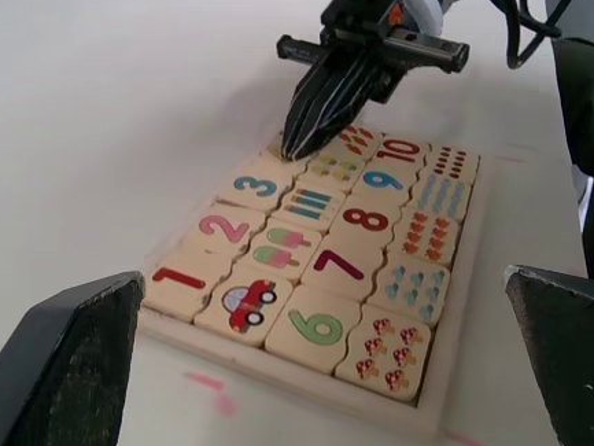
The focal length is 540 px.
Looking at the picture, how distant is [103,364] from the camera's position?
7.8cm

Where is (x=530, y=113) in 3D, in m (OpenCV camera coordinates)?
(0.163, -0.077, 0.384)

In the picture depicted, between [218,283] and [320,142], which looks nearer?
[218,283]

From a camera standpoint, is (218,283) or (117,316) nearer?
(117,316)

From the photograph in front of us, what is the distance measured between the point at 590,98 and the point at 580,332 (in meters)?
0.938

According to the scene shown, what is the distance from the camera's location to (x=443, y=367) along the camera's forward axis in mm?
197

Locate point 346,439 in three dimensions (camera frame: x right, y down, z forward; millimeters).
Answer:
(16, 69, 171)

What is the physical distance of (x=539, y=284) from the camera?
9.2 centimetres

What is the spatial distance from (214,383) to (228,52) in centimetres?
31.0

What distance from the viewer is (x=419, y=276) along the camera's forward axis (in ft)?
0.758

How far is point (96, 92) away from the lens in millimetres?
351

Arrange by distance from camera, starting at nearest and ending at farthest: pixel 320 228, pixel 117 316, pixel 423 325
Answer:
pixel 117 316
pixel 423 325
pixel 320 228

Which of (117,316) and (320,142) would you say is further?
(320,142)

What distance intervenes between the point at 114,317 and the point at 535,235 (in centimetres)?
23.6

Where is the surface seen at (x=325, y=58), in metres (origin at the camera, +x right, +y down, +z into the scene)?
(0.016, -0.093, 0.308)

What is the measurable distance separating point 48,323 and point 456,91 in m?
0.385

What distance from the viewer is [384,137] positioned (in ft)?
1.074

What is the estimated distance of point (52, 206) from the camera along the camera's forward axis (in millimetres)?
250

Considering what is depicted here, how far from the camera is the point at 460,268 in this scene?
24.1cm

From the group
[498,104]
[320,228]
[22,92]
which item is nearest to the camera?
[320,228]

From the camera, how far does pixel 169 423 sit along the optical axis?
169 mm

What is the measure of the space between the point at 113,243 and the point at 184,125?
11.5cm

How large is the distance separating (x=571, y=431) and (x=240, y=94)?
31.9 cm
